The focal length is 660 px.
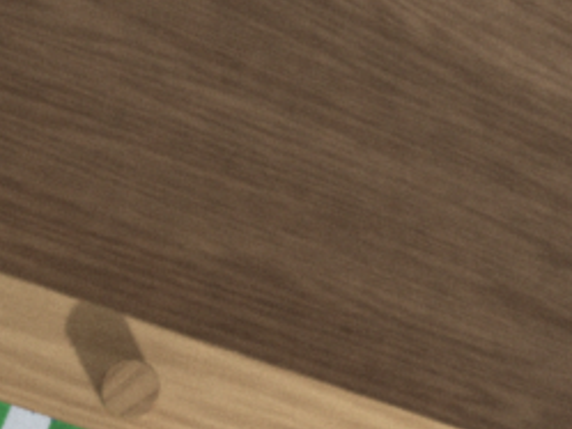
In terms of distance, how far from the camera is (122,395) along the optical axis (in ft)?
1.25

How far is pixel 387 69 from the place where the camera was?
1.37 meters

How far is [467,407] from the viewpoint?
1.23 metres

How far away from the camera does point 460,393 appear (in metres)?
1.23

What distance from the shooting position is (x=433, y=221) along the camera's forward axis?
4.306 feet

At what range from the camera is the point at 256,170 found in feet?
4.02

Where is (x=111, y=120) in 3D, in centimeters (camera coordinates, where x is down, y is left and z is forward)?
(-16.2, 30.5, 116.8)

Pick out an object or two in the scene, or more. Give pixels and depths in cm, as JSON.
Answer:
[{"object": "cylinder", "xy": [129, 388], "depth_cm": 38.3}]

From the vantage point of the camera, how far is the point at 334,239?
1.24 metres

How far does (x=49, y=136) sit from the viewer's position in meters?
1.13
